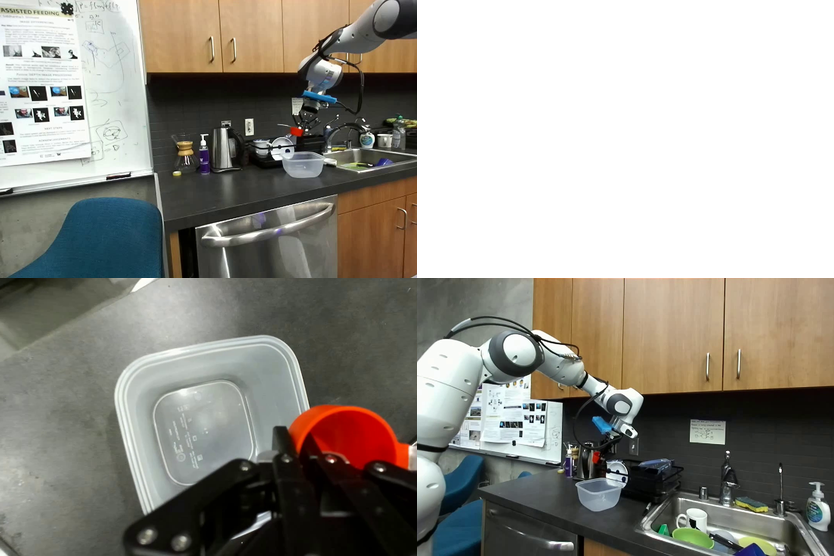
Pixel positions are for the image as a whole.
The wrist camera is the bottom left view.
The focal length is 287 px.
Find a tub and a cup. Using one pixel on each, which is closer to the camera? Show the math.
Tub: pixel (276, 373), depth ≈ 29.7 cm
Cup: pixel (352, 433), depth ≈ 18.4 cm
Comparison: 18.4 < 29.7
Closer: cup
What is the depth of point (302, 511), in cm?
8.7
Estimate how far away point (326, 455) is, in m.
0.13
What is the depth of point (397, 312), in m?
0.45
